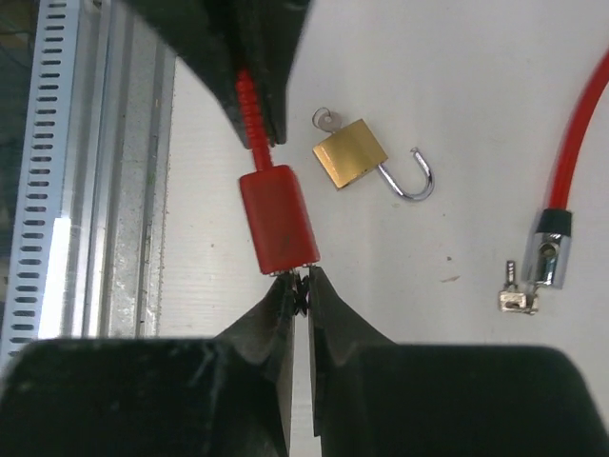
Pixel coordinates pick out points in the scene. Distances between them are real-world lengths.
Point (344, 316) and point (170, 187) sit about 25 cm from each other.
The actual distance between point (149, 347) and point (537, 250) is close to 31 cm.
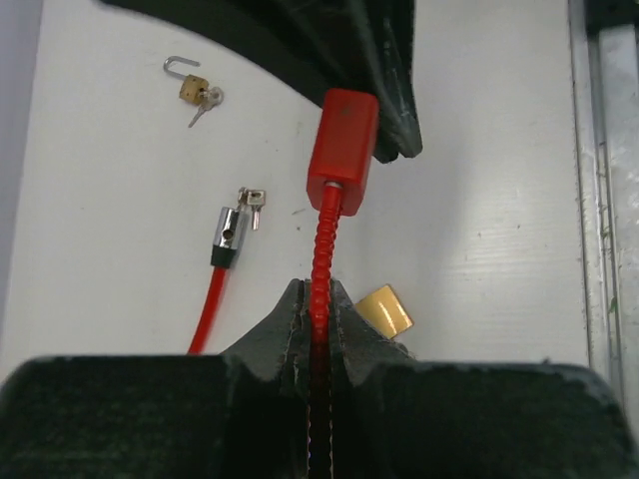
Point (110, 134) and point (208, 206) sit about 20 cm from each other.
The actual distance between point (279, 76) and point (133, 157) is close to 42 cm.
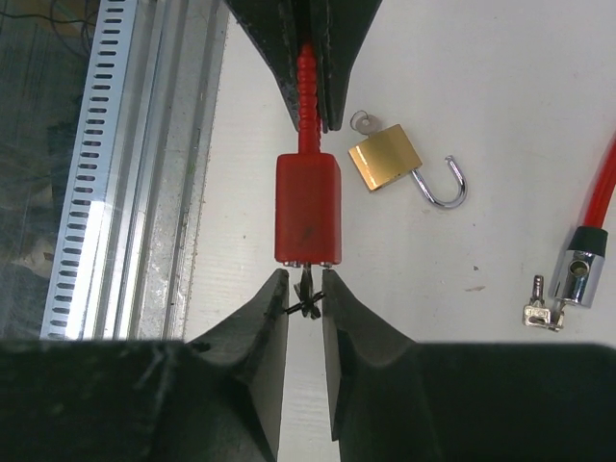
Point (321, 397) and point (246, 127) sit about 24 cm from each other.
The actual distance between point (390, 315) and point (287, 359) is close to 9 cm.
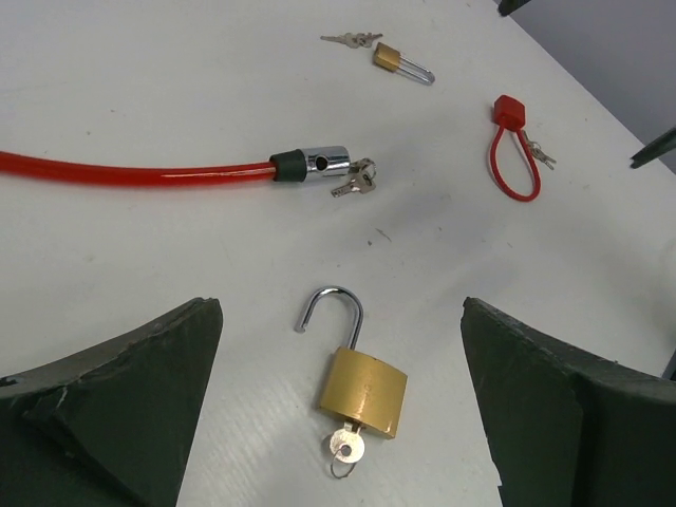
Point (115, 223) and point (39, 250) sit about 4 cm from each other.
The actual distance between point (216, 42) and point (613, 431) is close to 41 cm.
